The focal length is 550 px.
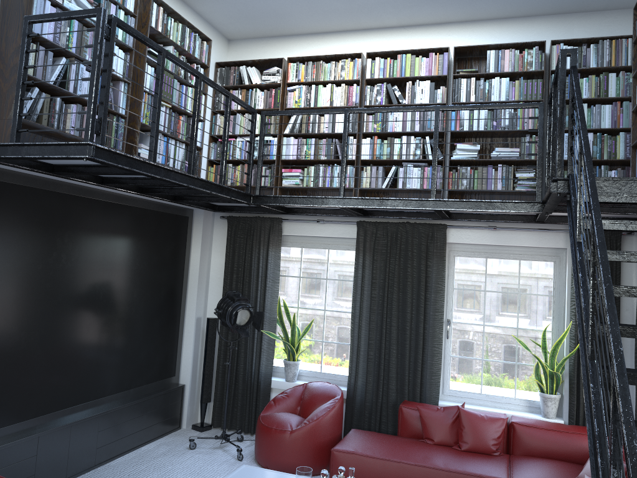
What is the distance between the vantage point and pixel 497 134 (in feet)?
17.8

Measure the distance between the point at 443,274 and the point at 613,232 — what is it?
62.4 inches

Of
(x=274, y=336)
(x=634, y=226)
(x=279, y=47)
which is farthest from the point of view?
(x=279, y=47)

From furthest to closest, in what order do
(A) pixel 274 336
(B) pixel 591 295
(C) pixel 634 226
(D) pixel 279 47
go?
(D) pixel 279 47 > (A) pixel 274 336 > (C) pixel 634 226 > (B) pixel 591 295

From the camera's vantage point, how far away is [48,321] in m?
4.39

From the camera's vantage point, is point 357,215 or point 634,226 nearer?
point 634,226

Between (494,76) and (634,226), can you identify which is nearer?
(634,226)

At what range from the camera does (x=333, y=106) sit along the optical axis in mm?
5815

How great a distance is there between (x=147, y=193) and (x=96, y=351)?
1474mm

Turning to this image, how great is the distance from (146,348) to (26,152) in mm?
2739

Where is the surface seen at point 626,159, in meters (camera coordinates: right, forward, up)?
(2.75, 4.91, 0.71)

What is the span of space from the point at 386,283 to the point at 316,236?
103 cm

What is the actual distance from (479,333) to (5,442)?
4223 millimetres

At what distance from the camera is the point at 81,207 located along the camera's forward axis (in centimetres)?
464

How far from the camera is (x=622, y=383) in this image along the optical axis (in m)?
1.73

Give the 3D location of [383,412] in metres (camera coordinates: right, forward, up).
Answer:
(0.66, 5.66, -1.75)

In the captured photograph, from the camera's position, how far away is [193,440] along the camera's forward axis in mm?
5498

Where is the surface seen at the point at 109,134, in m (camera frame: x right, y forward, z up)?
(-1.66, 4.36, 0.83)

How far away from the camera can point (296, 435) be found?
5006 mm

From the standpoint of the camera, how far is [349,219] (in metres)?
5.98

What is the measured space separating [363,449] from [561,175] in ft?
9.21

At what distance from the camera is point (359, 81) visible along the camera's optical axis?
5811mm

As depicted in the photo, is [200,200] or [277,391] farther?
[277,391]
